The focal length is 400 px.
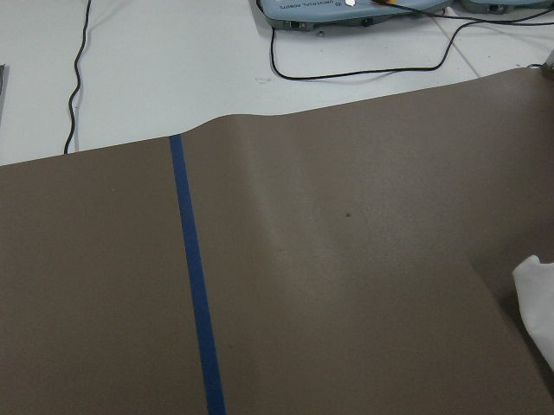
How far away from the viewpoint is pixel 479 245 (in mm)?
296

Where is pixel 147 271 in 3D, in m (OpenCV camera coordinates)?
(-0.092, 0.044, 0.285)

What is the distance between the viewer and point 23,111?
0.521 meters

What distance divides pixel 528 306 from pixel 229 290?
0.657ft

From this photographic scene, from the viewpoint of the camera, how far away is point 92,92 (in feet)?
1.772

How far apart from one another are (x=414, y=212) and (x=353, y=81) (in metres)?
0.297

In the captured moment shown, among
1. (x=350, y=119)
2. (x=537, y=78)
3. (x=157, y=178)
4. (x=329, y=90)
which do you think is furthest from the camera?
(x=329, y=90)

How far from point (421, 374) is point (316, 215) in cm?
13.0

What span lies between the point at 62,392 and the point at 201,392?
84 mm

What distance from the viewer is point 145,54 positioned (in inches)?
23.00

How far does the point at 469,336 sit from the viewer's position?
0.851 feet

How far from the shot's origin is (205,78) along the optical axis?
55.4cm

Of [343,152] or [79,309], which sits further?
[343,152]

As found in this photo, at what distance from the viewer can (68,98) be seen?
53.4cm

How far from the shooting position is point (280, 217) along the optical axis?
309 mm

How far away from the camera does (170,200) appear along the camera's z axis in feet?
1.045

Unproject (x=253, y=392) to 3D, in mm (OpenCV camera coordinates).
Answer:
(-15, 110, 242)

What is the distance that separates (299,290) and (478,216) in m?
0.152

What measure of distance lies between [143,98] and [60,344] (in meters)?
0.362

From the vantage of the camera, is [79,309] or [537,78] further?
[537,78]

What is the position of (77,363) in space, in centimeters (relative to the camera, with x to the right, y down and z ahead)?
(-12.5, 9.6, 25.2)

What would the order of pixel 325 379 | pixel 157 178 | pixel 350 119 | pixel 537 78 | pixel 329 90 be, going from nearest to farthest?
pixel 325 379 < pixel 157 178 < pixel 350 119 < pixel 537 78 < pixel 329 90

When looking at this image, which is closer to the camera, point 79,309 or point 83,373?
point 83,373
